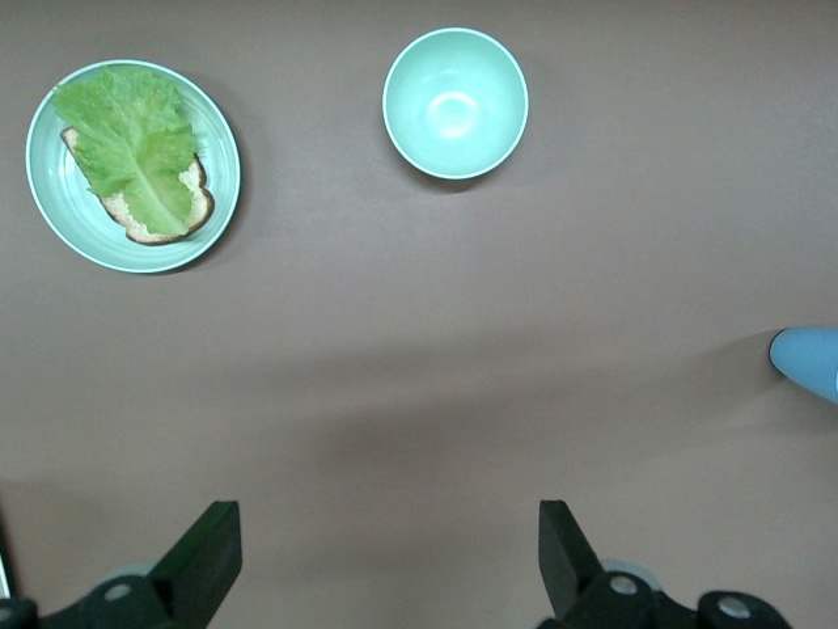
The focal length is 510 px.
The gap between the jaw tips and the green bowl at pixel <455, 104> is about 44.5 centimeters.
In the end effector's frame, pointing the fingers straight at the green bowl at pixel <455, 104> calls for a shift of 4.2 centimeters right and 24.8 centimeters up.
